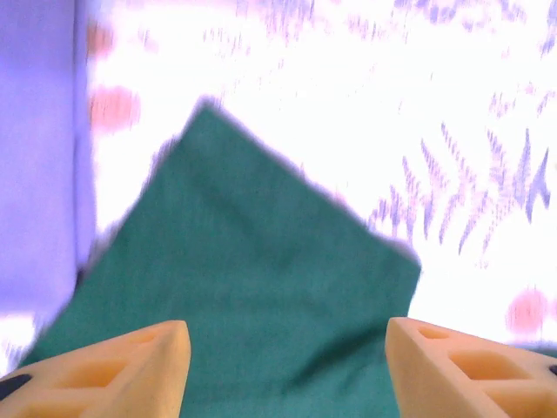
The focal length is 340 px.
From this vantage point, how far off is pixel (523,59)? Roughly is fine. Tell me briefly.
From where the picture was taken, pixel (523,59) is about 24 cm away.
Tell me if pixel (99,315) is nearer to the camera than 32 cm.
Yes.
Can you tell how far pixel (441,369) is from the camera? Roughly is fine. Tell me briefly.
The distance from the camera to pixel (441,369) is 6 cm.
Okay, pixel (57,102) versus pixel (406,262): which one's closer to the camera? Tell me briefly.
Measured from the camera, the closer of pixel (57,102) and pixel (406,262) is pixel (57,102).
Please tell me the depth of pixel (61,132) as seen from the camera. Roughly is fine. Tell me briefly.
In this image, the depth of pixel (61,132) is roughly 17 cm.
What is the distance between the camera and pixel (258,263)? Roughly is fine. Tell me briefly.
From the viewpoint of this photo, pixel (258,263) is 22 cm away.
